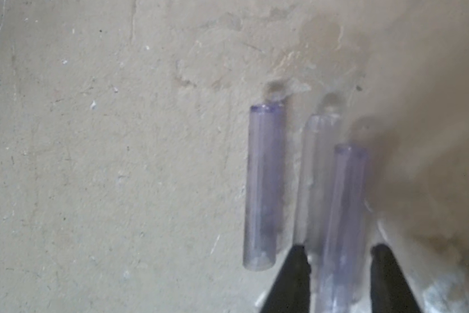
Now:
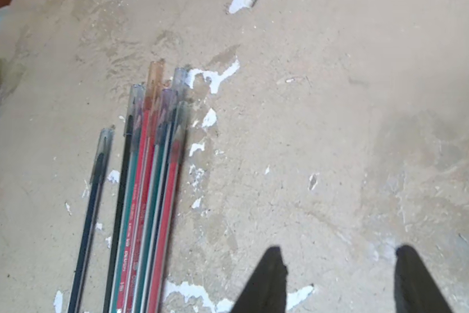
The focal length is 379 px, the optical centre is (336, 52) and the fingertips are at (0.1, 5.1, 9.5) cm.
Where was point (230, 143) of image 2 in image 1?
out of view
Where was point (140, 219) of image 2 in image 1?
out of view
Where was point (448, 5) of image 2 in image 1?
[171, 228]
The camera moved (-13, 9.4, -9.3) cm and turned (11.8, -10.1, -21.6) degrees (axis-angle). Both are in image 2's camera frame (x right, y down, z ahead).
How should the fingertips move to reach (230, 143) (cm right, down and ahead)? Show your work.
Match in image 1: out of view, so can't triangulate
Depth by eye: about 28.1 cm
Right of the camera: about -7.9 cm
Down from the camera: about 6.3 cm
From the fingertips = (right, down, depth) - fingertips = (-7.9, 6.3, 28.1) - (0.1, 5.1, 9.5) = (-8.0, 1.2, 18.6) cm
Is that point where the fingertips would close? no
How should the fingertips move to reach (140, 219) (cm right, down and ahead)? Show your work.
Match in image 1: out of view, so can't triangulate
Depth by eye: about 28.9 cm
Right of the camera: about -15.0 cm
Down from the camera: about 11.9 cm
From the fingertips = (right, down, depth) - fingertips = (-15.0, 11.9, 28.9) - (0.1, 5.1, 9.5) = (-15.1, 6.8, 19.4) cm
Is that point where the fingertips would close? no
